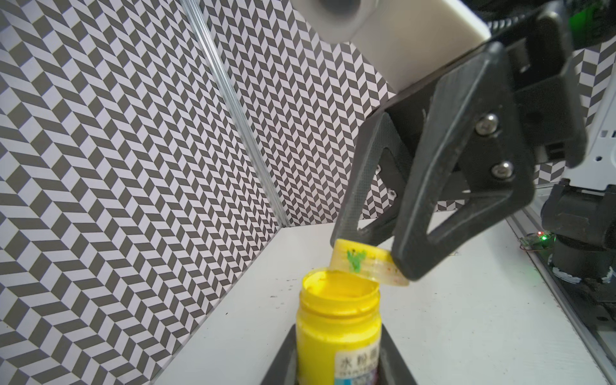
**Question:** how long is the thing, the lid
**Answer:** 2.6 centimeters

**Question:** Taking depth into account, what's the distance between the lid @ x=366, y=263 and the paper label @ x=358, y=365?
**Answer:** 3.0 centimeters

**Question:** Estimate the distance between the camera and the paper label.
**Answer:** 6.7 centimeters

